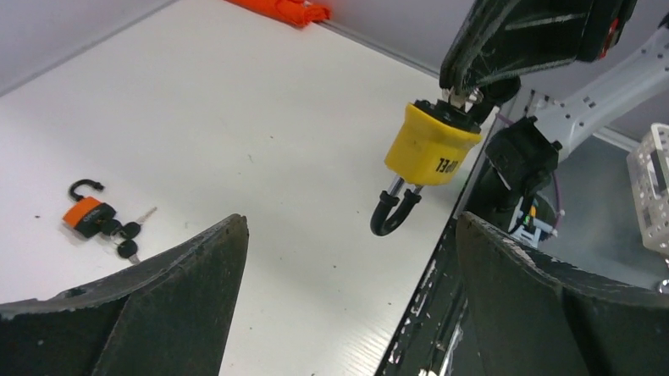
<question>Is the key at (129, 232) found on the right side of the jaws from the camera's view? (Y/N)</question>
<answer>N.</answer>
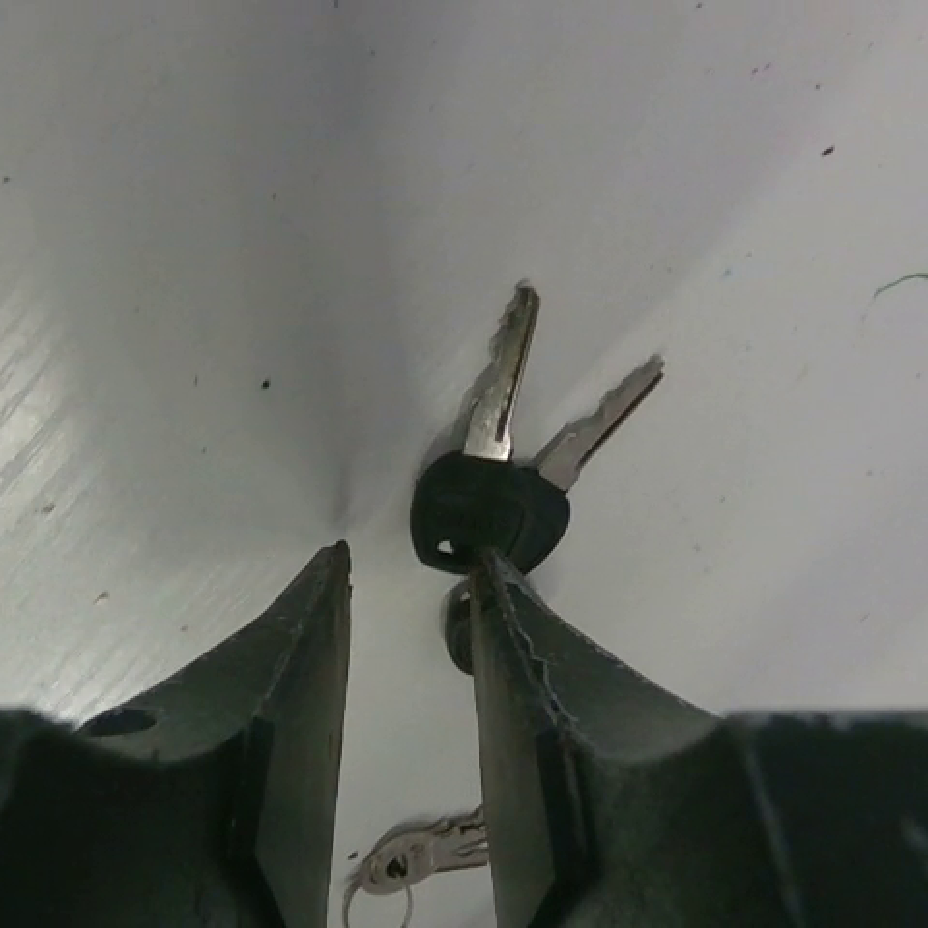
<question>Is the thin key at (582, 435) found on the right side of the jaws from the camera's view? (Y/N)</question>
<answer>Y.</answer>
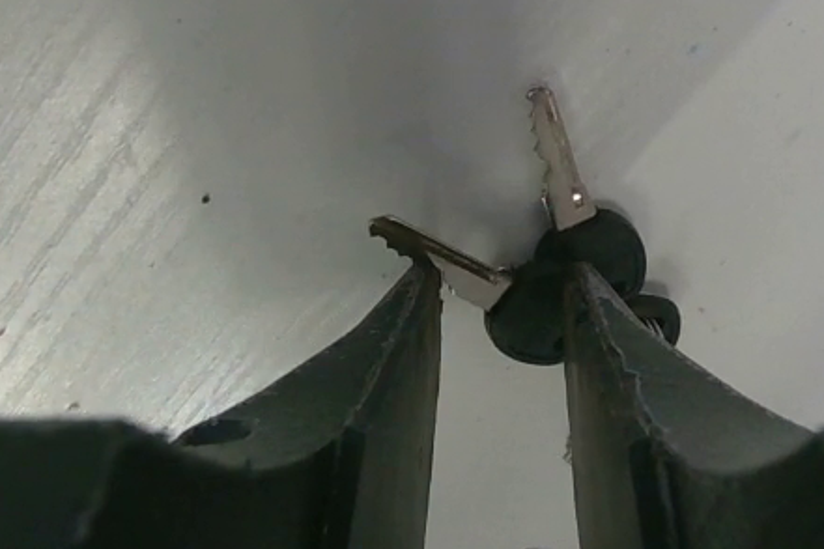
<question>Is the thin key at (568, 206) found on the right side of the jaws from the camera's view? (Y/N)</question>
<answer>Y.</answer>
